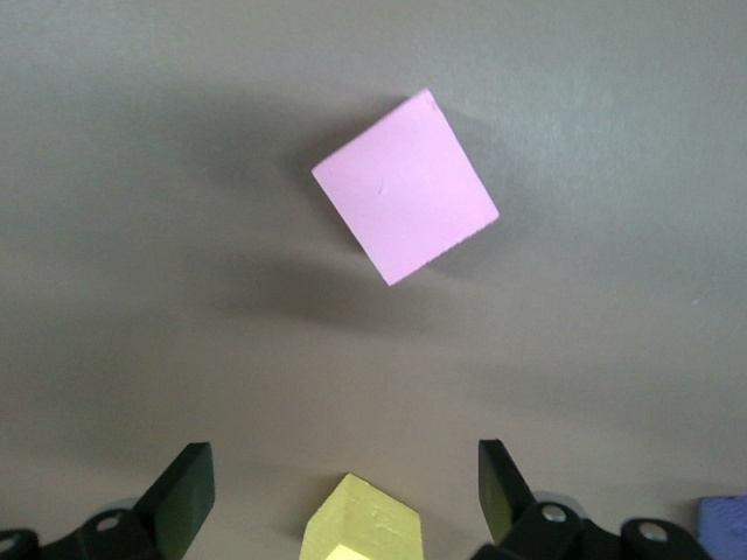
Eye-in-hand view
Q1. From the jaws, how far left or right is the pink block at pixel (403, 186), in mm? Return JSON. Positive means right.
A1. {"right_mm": 23}

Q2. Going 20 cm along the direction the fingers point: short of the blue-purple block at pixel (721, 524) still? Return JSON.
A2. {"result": false}

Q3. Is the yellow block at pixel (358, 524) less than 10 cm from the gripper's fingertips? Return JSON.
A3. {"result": false}

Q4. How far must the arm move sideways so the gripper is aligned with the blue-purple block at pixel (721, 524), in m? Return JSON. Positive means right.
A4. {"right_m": 0.235}

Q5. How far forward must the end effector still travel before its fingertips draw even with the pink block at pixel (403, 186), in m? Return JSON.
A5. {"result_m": 0.041}

